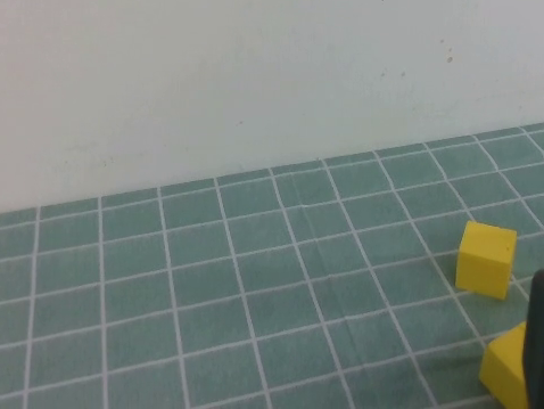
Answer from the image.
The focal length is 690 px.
### Hey, how wide's the yellow cube seen at (487,250)?
A. 3.8 centimetres
B. 2.5 centimetres
A. 3.8 centimetres

### Given the yellow block seen at (502,368) and the yellow cube seen at (487,250), return the one closer to the camera.
A. the yellow cube
B. the yellow block
B. the yellow block

